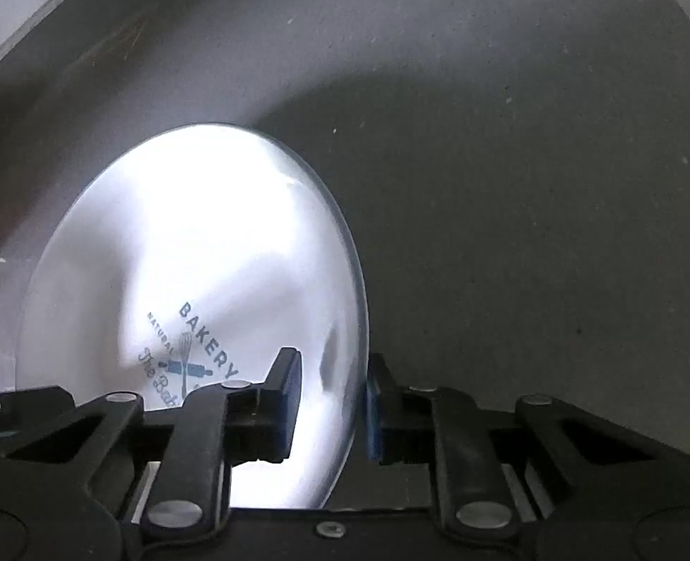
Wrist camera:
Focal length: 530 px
**Question:** Would the spot at pixel [350, 123] be more than 0.4 meters from the camera in this shot?
[A] Yes
[B] No
**Answer:** B

**Question:** Tell me how far into the scene the spot at pixel [64, 278] sits, measured from the camera.
[A] 0.07 meters
[B] 0.14 meters
[C] 0.10 meters
[D] 0.19 meters
**Answer:** D

**Question:** Estimate how far from the lens the spot at pixel [115, 150] is.
[A] 0.16 meters
[B] 0.26 meters
**Answer:** B

**Question:** What depth does the camera see the spot at pixel [7, 282] at?
[A] 0.29 meters
[B] 0.61 meters
[C] 0.13 meters
[D] 0.06 meters
**Answer:** A

**Question:** Estimate the camera's range to the spot at pixel [538, 6].
[A] 0.17 meters
[B] 0.12 meters
[C] 0.25 meters
**Answer:** A

